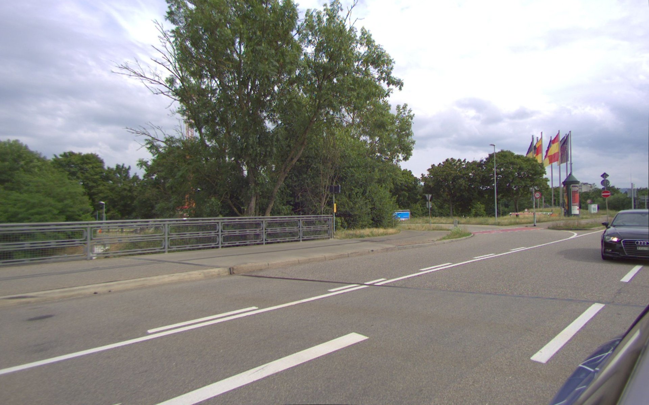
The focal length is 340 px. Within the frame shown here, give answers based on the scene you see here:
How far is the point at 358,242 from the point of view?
13.3m

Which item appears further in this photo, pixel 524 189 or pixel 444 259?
pixel 524 189

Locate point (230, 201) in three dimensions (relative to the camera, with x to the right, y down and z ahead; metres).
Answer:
(-4.15, 0.13, 15.54)

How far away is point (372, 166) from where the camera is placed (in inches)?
916

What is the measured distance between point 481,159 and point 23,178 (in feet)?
235

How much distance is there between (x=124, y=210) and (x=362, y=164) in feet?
176

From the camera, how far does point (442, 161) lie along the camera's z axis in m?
70.1

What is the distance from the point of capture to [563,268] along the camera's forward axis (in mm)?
8009

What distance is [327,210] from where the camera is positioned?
18.1 metres

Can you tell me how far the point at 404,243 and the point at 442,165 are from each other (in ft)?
193

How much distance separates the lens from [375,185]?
2143cm

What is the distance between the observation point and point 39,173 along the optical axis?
153 feet

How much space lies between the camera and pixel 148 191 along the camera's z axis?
17.9 m

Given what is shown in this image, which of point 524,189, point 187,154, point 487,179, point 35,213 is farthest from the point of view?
point 487,179

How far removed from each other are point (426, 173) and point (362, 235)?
5723 centimetres

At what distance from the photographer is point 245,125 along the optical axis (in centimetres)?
1108

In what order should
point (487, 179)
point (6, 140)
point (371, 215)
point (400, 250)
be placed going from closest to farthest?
point (400, 250), point (371, 215), point (6, 140), point (487, 179)

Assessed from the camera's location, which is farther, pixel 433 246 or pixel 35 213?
pixel 35 213

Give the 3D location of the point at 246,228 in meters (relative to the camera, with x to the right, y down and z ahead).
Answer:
(-3.03, 1.18, 13.75)

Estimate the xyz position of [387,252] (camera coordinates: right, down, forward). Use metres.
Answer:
(2.31, 1.78, 11.54)

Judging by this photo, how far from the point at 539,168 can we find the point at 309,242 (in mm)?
61796

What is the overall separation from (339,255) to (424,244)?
4.97 meters

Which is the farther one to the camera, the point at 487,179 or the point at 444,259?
the point at 487,179
